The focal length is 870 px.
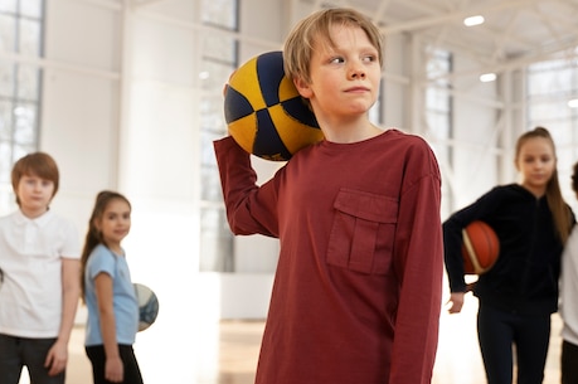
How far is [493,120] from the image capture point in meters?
21.5

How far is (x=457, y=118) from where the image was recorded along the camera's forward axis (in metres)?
20.4

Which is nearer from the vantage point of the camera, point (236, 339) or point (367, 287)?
point (367, 287)

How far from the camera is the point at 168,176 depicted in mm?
14857

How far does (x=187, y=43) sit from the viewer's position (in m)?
15.1

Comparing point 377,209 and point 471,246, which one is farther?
point 471,246

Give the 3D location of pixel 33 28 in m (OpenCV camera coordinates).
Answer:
(-3.94, -2.52, 13.50)

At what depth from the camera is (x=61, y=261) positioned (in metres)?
3.33

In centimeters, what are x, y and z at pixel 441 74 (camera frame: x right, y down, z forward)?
(349, -268, 1983)

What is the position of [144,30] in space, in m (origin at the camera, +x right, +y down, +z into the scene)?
(-2.41, -2.68, 14.55)

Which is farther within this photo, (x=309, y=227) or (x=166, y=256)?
(x=166, y=256)

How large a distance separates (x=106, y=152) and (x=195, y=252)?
94.1 inches

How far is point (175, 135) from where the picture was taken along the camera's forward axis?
15.0 metres

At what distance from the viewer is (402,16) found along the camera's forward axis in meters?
19.0

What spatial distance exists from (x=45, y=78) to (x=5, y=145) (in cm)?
120

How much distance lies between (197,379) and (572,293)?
4.43 metres

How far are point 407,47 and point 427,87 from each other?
101 cm

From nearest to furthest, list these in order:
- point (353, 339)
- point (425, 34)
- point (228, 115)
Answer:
point (353, 339), point (228, 115), point (425, 34)

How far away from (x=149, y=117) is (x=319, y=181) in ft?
43.5

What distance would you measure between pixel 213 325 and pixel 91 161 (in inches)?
132

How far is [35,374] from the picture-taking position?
321cm

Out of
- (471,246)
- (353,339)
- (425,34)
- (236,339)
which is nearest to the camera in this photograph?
(353,339)

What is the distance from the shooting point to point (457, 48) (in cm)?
2052
